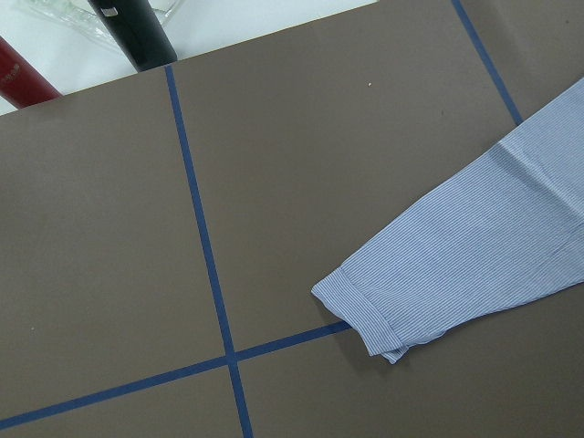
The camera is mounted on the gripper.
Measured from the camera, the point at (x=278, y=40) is 579 mm away.
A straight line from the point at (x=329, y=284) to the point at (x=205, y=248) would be 151 mm long.
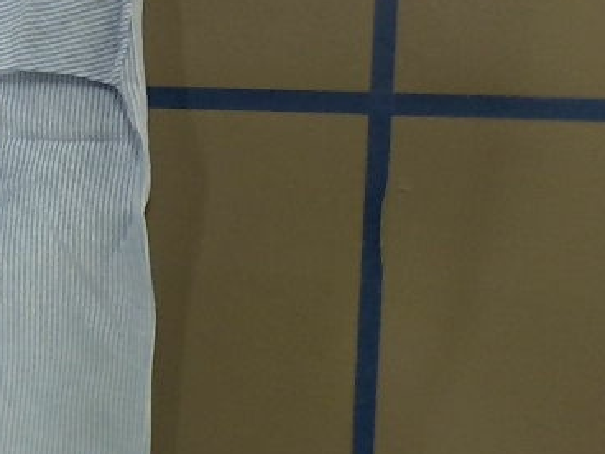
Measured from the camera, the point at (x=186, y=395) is 342 mm away.
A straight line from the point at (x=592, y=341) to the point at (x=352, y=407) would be 105 mm long.
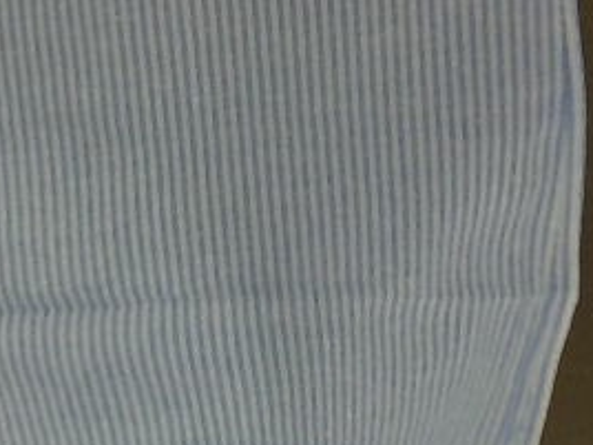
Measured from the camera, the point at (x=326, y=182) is 208 mm away.
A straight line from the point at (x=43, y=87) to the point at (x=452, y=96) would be 85 mm long.
